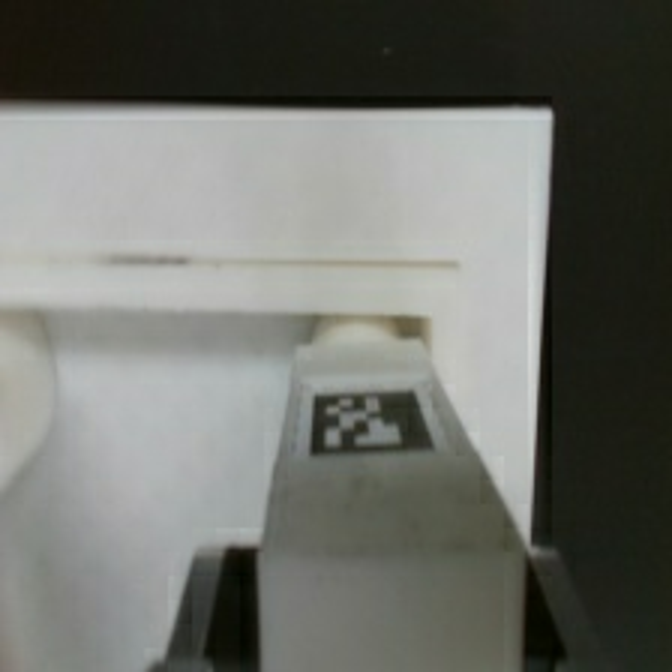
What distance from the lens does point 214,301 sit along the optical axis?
12.0cm

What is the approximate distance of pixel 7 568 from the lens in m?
0.164

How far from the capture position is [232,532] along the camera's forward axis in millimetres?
157

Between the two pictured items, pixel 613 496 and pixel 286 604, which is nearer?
pixel 286 604

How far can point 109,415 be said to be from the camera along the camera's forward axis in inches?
6.03

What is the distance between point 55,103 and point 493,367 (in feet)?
0.433

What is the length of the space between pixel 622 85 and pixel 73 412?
0.175 m

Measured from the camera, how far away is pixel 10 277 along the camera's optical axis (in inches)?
4.82

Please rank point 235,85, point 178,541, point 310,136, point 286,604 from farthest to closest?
point 178,541
point 235,85
point 310,136
point 286,604

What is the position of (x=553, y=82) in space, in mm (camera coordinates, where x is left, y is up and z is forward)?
(-60, 40, 135)

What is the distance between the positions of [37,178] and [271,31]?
64mm

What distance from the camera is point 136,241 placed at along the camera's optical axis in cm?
11.9

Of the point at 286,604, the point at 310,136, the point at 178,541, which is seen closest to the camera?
the point at 286,604

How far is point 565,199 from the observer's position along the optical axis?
13.9 cm

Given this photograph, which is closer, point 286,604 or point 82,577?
point 286,604

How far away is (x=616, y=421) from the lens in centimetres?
14.8

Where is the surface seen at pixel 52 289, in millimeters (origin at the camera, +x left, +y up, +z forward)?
(74, 6, 122)

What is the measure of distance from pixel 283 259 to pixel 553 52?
8.3cm

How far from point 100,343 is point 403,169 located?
3.96 inches

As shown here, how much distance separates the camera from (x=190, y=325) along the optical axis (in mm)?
147

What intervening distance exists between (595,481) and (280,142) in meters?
0.115

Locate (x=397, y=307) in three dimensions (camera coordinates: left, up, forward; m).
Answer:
(-0.014, 0.003, 0.118)

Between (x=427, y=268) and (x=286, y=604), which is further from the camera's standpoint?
(x=427, y=268)
